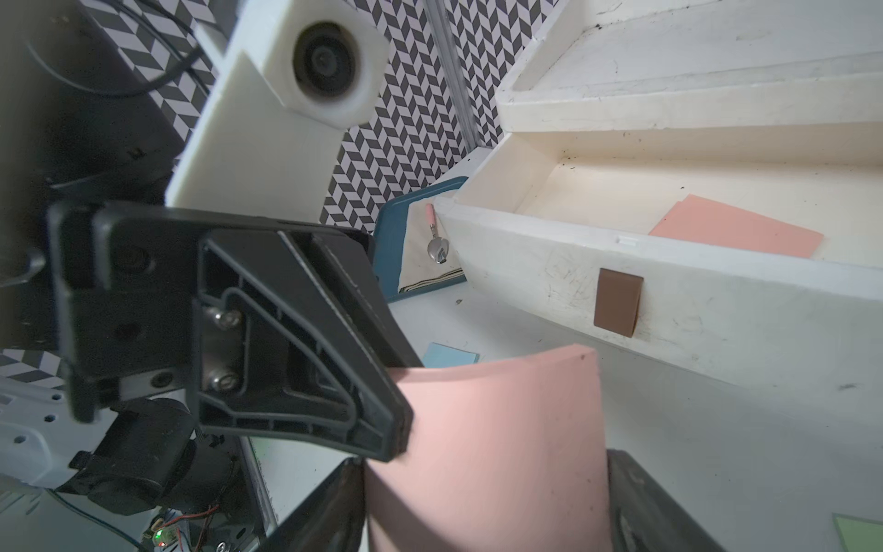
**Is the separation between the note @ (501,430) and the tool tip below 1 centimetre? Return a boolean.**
false

